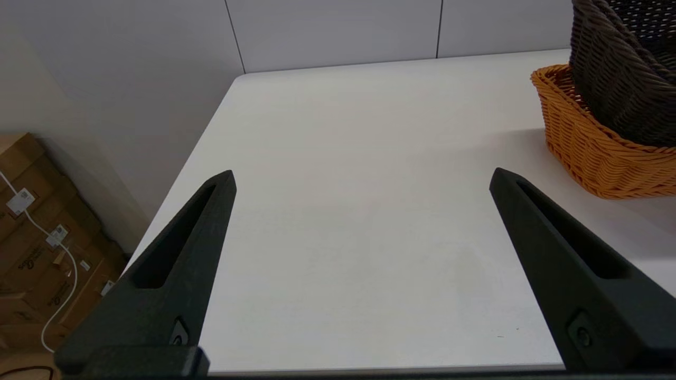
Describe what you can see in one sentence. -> Between two dark gripper fingers is a mostly empty white tabletop, with a dark woven basket resting in an orange one at the right, grey panels behind, and brown boxes with a white cable on the left.
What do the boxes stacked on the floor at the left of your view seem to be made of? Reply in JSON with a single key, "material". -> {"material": "cardboard"}
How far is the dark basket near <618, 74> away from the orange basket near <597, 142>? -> 6.1 cm
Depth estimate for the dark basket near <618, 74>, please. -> 30.2 cm
